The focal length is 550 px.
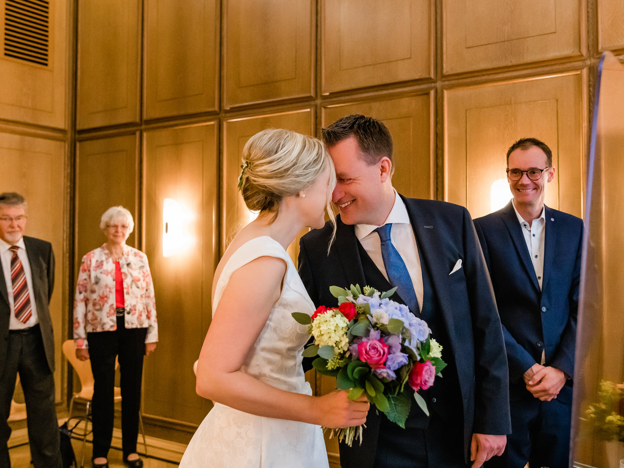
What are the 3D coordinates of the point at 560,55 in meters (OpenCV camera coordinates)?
(1.62, -1.17, 3.63)

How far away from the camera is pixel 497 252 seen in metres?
2.96

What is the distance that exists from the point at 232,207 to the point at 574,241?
2989 mm

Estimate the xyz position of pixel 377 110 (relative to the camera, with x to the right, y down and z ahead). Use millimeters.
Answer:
(514, -981, 4344)

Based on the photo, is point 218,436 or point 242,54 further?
point 242,54

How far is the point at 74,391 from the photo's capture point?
601 cm

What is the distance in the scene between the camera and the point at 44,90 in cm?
604

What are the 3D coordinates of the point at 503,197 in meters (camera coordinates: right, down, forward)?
(1.30, -0.25, 3.75)

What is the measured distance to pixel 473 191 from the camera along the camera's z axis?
12.7 feet

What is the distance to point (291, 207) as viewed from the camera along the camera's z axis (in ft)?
5.93

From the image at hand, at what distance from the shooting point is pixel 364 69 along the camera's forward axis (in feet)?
14.5

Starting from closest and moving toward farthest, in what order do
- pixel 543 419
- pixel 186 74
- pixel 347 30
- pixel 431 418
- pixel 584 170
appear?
pixel 431 418
pixel 543 419
pixel 584 170
pixel 347 30
pixel 186 74

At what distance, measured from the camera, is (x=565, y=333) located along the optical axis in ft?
9.17

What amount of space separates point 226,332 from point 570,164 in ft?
9.47

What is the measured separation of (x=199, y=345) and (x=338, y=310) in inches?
154

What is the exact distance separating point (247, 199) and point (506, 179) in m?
2.46

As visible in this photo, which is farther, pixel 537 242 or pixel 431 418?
pixel 537 242

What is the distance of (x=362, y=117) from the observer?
7.02ft

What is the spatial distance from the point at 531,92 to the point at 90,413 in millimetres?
4558

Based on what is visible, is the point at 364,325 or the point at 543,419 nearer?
the point at 364,325

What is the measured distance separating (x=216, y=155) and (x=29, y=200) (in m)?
2.30

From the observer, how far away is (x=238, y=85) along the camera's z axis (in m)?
5.10

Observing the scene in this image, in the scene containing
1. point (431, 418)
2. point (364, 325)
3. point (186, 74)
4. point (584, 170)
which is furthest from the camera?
point (186, 74)
